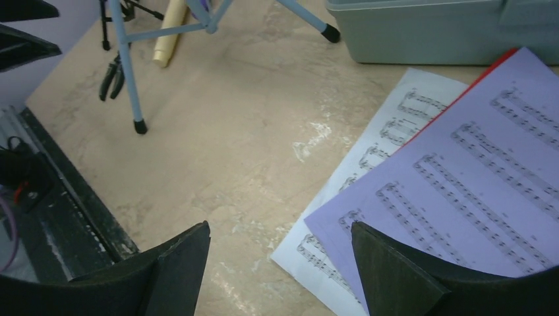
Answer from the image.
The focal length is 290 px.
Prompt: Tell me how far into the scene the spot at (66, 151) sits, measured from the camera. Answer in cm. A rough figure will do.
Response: around 58cm

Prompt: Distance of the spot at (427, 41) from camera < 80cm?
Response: yes

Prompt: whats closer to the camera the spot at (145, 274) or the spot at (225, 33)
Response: the spot at (145, 274)

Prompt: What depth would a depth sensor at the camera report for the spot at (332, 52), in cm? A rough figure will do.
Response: around 43cm

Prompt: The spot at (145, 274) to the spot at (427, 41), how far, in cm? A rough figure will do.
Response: around 35cm

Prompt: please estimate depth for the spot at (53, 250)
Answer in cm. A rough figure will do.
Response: around 47cm

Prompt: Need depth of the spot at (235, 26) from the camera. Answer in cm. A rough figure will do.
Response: around 54cm

